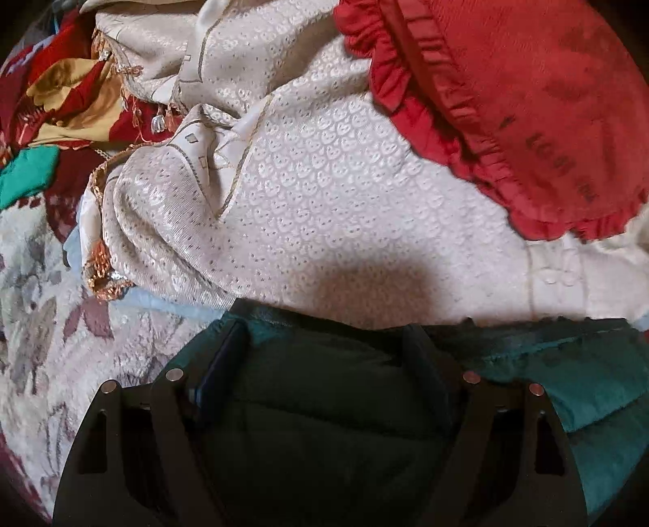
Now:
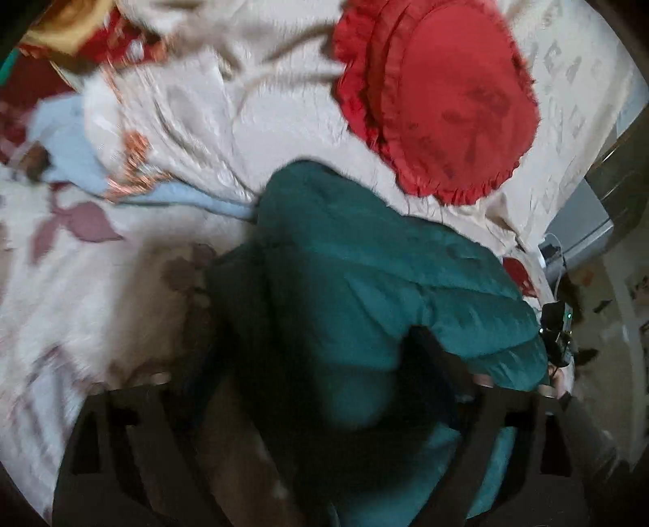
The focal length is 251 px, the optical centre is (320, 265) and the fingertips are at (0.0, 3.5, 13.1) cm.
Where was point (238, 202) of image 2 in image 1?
[202, 306]
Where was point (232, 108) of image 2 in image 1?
[227, 171]
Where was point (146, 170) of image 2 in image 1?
[113, 277]
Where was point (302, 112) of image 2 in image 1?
[335, 143]
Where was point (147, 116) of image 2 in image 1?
[109, 223]
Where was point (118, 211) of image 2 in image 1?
[112, 308]
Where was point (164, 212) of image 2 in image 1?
[143, 315]
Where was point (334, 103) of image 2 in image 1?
[381, 118]
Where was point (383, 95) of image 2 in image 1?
[438, 79]
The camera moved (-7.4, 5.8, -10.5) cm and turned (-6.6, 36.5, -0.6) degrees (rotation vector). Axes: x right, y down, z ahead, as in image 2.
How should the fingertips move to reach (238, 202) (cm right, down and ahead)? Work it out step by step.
Same point in image 1: (202, 306)
Lens distortion: small
Without the rotation = (202, 306) rotated by (6.6, -36.5, 0.6) degrees = (-139, 295)
Parallax in x = -139 - 238 = -377 px
Pixels from centre = -139 - 320 = -459 px
Depth = (focal length · move right - pixels from centre · move ahead) / parallax = (251 · (-7.4) - (-459) · (-10.5)) / (-377) = (-1857.4 - 4819.5) / (-377) = -6676.9 / (-377) = 17.7 cm
Right of the camera ≈ -6.2 cm
Down from the camera ≈ -4.7 cm
Offset = (right, down, depth) - fingertips = (-6.2, -4.7, 17.7) - (0.0, 3.5, 13.1) = (-6.2, -8.2, 4.6) cm
Is that point where the fingertips would close? no
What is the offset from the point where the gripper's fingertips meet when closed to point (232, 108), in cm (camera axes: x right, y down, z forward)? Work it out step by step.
Same point in image 1: (227, 171)
Lens distortion: noticeable, but triangulation still works here
Without the rotation = (227, 171) rotated by (6.6, -36.5, 0.6) degrees = (-87, 45)
Parallax in x = -87 - 232 = -319 px
Pixels from centre = -87 - 320 = -407 px
Depth = (focal length · move right - pixels from centre · move ahead) / parallax = (251 · (-7.4) - (-407) · (-10.5)) / (-319) = (-1857.4 - 4273.5) / (-319) = -6130.9 / (-319) = 19.2 cm
Right of the camera ≈ -8.3 cm
Down from the camera ≈ -14.8 cm
Offset = (right, down, depth) - fingertips = (-8.3, -14.8, 19.2) - (0.0, 3.5, 13.1) = (-8.3, -18.3, 6.1) cm
Is that point where the fingertips would close? no
